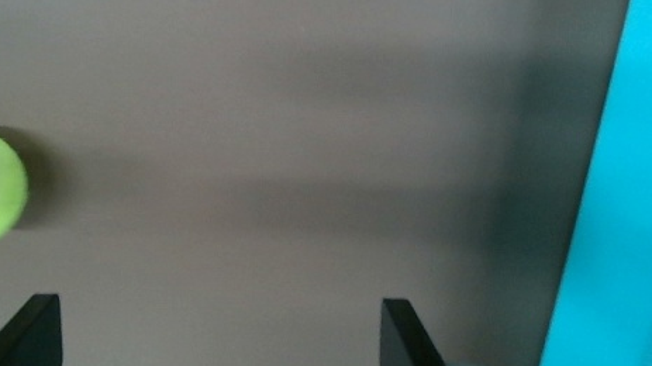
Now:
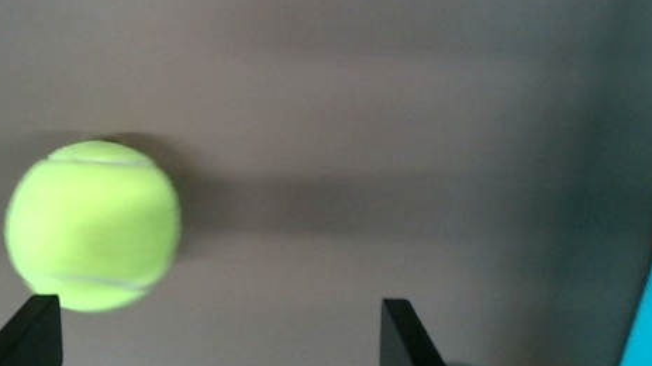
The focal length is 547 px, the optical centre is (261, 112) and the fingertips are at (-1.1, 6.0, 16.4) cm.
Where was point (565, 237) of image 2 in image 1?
[492, 245]
